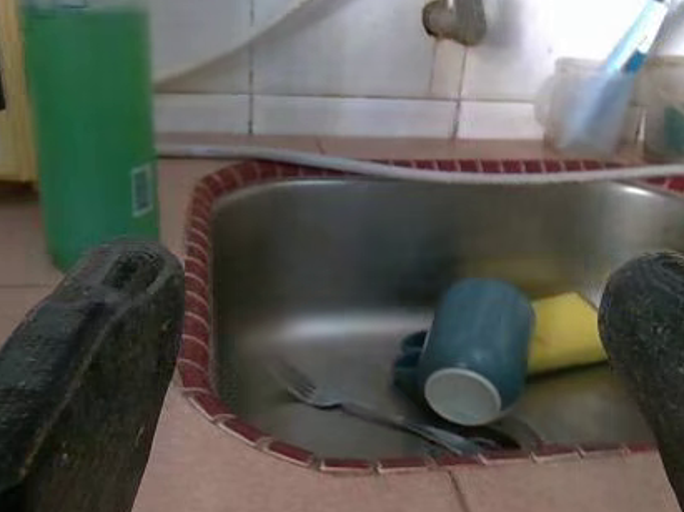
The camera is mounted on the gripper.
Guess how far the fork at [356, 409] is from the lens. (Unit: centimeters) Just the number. 50.0
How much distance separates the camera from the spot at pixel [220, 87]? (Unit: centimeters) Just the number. 55.3
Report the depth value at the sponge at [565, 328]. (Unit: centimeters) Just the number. 56.3
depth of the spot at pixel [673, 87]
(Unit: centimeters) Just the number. 52.8
